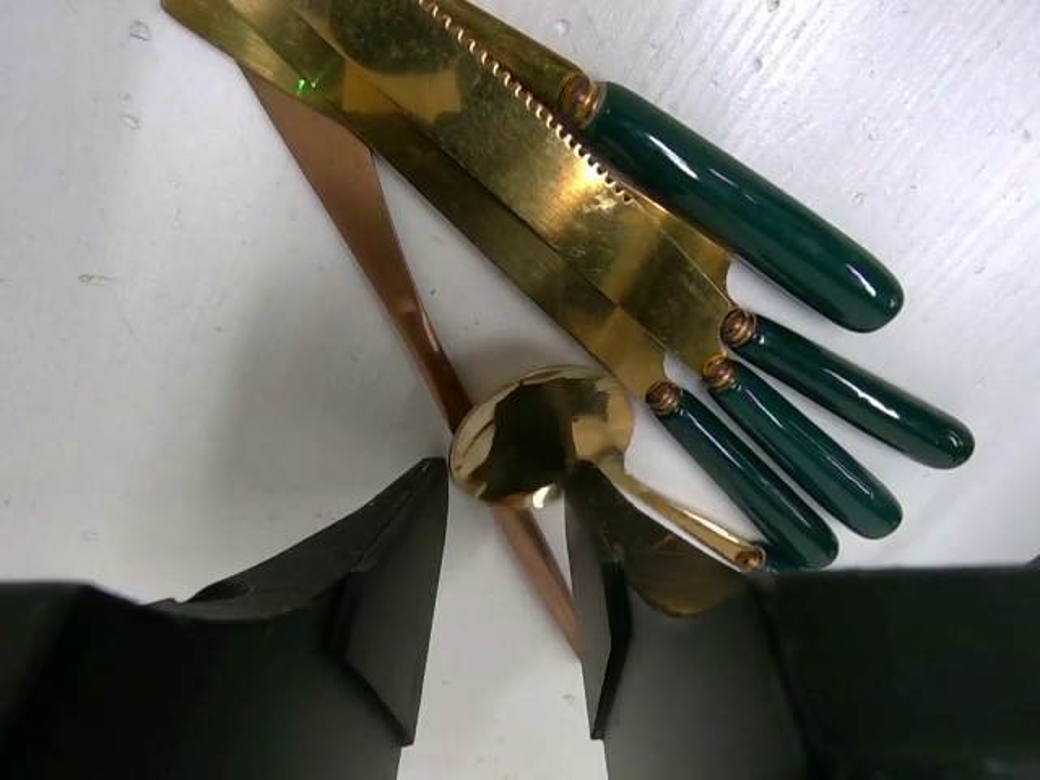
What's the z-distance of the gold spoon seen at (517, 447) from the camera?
Roughly 14 centimetres

